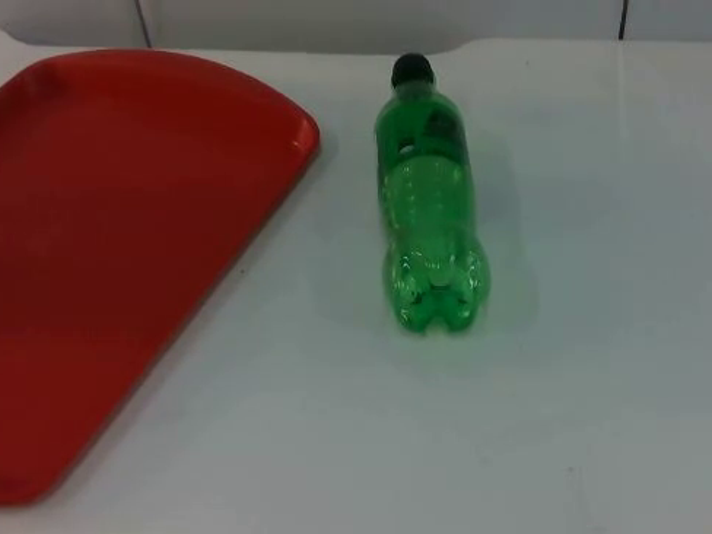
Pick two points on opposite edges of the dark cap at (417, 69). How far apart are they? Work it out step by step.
Physical size ≈ 2.6 cm
Edges: (393, 71), (431, 68)
Size in pixels = sqrt((431 - 393)^2 + (71 - 68)^2) = 38 px
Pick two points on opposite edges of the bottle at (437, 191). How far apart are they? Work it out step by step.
Physical size ≈ 5.6 cm
Edges: (380, 196), (473, 189)
Size in pixels = sqrt((473 - 380)^2 + (196 - 189)^2) = 93 px
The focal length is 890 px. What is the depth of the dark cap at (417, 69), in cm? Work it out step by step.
Depth = focal length * physical size / size in pixels = 890 * 2.6 / 38 = 60.9 cm
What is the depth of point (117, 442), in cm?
47.3
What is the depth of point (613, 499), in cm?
43.6
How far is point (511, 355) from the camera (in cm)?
50.0
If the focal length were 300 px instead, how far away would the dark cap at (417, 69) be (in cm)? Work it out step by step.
Depth = focal length * physical size / size in pixels = 300 * 2.6 / 38 = 20.5 cm
